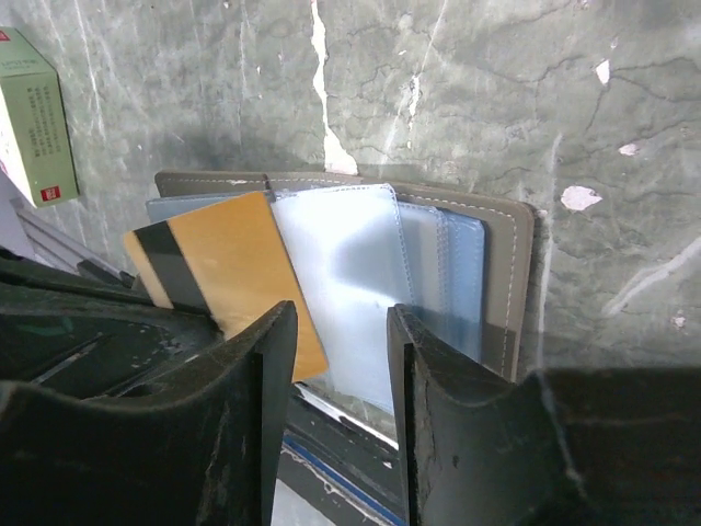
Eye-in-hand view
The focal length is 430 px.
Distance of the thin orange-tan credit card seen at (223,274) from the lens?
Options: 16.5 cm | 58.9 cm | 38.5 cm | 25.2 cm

16.5 cm

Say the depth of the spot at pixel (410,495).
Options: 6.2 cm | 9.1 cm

9.1 cm

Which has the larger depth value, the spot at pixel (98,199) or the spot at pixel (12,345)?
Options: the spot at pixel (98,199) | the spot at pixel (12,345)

the spot at pixel (98,199)

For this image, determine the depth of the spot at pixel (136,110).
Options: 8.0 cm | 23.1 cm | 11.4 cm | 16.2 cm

23.1 cm

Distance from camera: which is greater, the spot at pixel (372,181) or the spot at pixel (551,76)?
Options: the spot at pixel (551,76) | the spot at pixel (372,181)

the spot at pixel (372,181)

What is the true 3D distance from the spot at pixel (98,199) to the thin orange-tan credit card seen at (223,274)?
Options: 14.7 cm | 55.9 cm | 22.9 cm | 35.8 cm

22.9 cm

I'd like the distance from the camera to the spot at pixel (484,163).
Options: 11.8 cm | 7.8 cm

11.8 cm

